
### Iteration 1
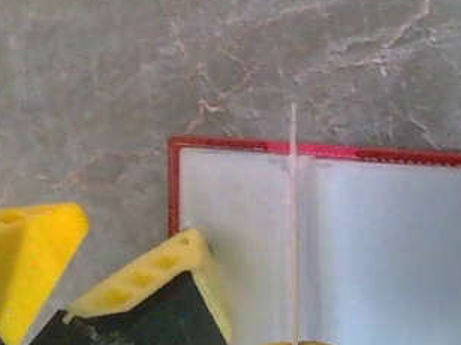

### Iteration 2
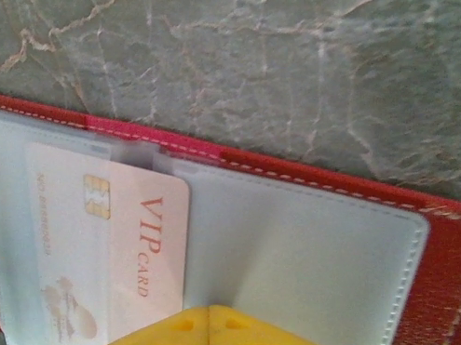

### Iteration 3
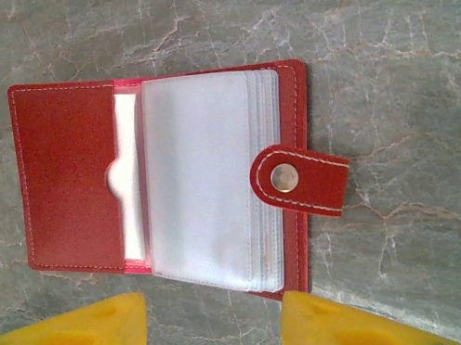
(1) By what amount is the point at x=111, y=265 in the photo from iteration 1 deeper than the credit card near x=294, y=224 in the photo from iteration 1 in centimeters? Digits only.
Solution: 11.2
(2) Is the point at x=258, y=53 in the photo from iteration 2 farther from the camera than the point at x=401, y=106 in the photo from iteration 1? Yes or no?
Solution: No.
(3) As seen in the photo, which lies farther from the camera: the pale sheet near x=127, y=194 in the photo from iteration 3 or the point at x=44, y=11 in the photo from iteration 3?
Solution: point at x=44, y=11 in the photo from iteration 3
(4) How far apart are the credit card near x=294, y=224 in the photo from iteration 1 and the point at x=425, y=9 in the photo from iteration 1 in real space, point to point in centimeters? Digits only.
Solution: 8.1
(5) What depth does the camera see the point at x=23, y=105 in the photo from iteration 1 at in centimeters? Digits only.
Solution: 37.1
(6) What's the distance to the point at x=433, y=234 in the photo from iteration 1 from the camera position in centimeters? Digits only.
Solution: 15.6
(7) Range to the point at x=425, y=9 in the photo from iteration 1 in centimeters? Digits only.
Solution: 15.3
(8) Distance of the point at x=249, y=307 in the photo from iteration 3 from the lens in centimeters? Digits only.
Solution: 17.6
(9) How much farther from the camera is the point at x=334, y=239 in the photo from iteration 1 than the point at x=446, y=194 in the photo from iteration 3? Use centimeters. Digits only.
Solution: 5.2
